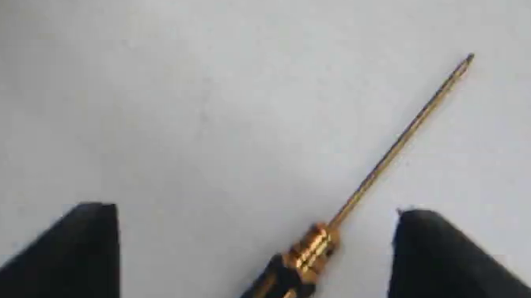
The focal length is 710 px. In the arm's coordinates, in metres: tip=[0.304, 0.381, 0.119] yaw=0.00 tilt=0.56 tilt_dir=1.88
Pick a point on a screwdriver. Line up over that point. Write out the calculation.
Screwdriver: pixel (280, 296)
Where the gripper would land: (317, 236)
Error right in the image: about -0.012 m
Error up in the image: about -0.021 m
Image right, in the arm's axes = (cos(yaw), sin(yaw)) = (cos(0.00), sin(0.00)) = (1.000, 0.000)
Image up, in the arm's axes = (-sin(yaw), cos(yaw)) = (0.000, 1.000)
Move = error right * image right + error up * image up = -0.012 * (1.000, 0.000) + (-0.021) * (0.000, 1.000) = (-0.012, -0.021) m
Goal = tip + move = (0.304, 0.381) + (-0.012, -0.021) = (0.292, 0.360) m
Length of the move = sqrt((-0.012)^2 + (-0.021)^2) = 0.024 m
Lined up before moving (within 0.02 m)? 0.024 >= 0.02, so no
